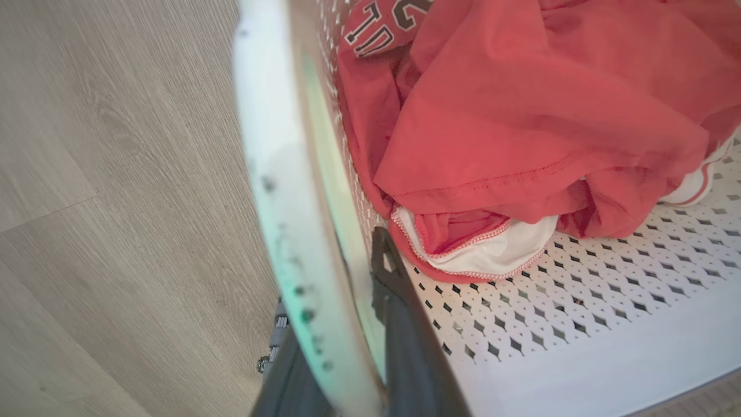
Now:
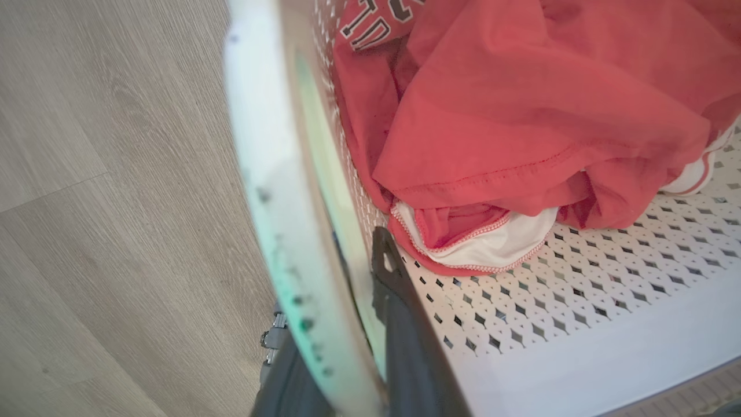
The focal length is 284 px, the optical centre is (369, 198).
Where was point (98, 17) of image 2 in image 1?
[81, 38]
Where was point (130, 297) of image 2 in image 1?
[125, 318]
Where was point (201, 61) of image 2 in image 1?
[190, 82]
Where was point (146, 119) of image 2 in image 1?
[134, 142]
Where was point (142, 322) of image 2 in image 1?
[137, 342]
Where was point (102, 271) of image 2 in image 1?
[96, 293]
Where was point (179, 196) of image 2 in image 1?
[171, 218]
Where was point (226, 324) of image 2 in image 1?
[222, 343]
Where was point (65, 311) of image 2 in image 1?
[60, 332]
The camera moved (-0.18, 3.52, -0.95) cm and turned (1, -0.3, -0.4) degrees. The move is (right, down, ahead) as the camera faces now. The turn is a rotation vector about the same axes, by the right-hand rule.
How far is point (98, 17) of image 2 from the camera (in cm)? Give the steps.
In image 1: (81, 38)
Lens distortion: too large to triangulate
Estimated depth ≈ 30.0 cm
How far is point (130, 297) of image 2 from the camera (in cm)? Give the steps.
In image 1: (125, 318)
Lens distortion: too large to triangulate
Estimated depth ≈ 43.1 cm
